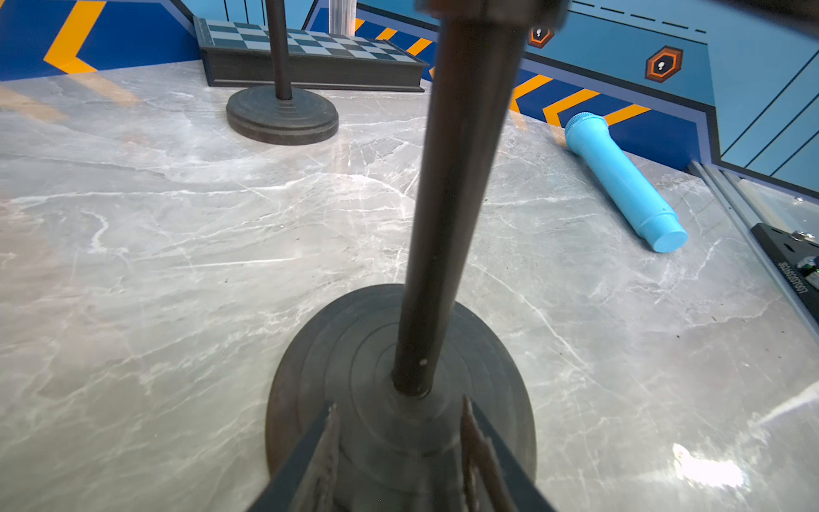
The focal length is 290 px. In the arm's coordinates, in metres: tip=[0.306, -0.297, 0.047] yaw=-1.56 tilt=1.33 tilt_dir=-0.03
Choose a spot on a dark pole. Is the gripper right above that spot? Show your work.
Dark pole: pixel (465, 103)
Spot straight below the gripper: (398, 420)
Error right in the image ≈ -0.004 m
Error up in the image ≈ 0.013 m
Image right, in the arm's axes = (cos(yaw), sin(yaw)) = (cos(-1.56), sin(-1.56)) = (0.011, -1.000)
Image up, in the arm's axes = (-sin(yaw), cos(yaw)) = (1.000, 0.011)
Move = error right × image right + error up × image up = -0.004 × (0.011, -1.000) + 0.013 × (1.000, 0.011) = (0.013, 0.004) m
New position = tip + move = (0.306, -0.297) + (0.013, 0.004) = (0.319, -0.293) m
Distance to move = √(0.013² + 0.004²) = 0.014 m
Lined up (within 0.02 m)? 0.014 < 0.02, so yes
